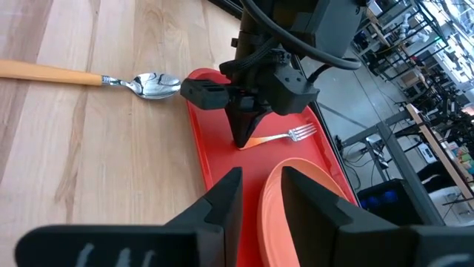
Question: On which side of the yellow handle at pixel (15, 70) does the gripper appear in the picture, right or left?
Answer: right

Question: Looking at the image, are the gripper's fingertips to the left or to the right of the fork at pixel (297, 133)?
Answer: left

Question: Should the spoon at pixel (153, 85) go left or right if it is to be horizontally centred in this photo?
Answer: right

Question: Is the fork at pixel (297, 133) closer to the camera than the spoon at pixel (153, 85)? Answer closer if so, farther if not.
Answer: farther

